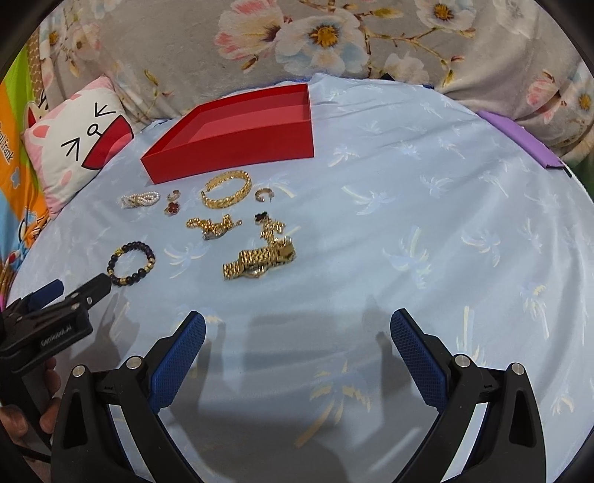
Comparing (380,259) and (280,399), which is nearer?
(280,399)

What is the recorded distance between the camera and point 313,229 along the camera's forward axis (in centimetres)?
18.3

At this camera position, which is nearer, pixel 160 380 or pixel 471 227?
pixel 160 380

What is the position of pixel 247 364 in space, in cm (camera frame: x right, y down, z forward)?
(-3.0, 6.7, 12.0)

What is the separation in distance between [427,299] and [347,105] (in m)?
0.384

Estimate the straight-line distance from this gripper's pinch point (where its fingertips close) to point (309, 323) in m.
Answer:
0.010

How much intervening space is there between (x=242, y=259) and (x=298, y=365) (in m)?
0.079

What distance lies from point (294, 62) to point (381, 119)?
309mm

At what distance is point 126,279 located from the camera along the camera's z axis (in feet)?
0.549

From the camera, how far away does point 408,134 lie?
28.9 centimetres

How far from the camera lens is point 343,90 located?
1.286 feet

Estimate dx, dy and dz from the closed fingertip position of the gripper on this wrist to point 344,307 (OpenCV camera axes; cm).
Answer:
(2.7, -0.1, 0.8)

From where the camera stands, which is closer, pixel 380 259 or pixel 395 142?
pixel 380 259

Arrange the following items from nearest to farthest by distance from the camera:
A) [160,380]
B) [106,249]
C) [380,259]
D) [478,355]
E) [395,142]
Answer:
[160,380]
[478,355]
[380,259]
[106,249]
[395,142]

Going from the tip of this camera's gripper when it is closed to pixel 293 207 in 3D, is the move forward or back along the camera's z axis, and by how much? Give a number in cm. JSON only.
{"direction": "forward", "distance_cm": 7.6}

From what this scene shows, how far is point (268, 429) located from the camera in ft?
0.310

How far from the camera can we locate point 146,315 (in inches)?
5.84

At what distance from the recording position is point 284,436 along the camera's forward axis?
3.60 inches

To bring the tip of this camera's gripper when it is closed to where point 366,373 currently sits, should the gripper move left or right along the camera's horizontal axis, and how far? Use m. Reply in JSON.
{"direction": "right", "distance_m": 0.036}

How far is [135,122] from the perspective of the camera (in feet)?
1.736

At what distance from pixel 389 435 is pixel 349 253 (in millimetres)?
123

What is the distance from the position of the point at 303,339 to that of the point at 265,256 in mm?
63

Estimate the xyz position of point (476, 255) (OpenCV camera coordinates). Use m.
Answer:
(0.141, 0.004, 0.143)

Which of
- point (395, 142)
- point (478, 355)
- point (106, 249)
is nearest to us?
point (478, 355)

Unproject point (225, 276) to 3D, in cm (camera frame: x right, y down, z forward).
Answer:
(-5.3, 1.9, 16.2)

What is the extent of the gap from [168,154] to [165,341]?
0.856 ft

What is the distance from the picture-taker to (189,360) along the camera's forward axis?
0.293 ft
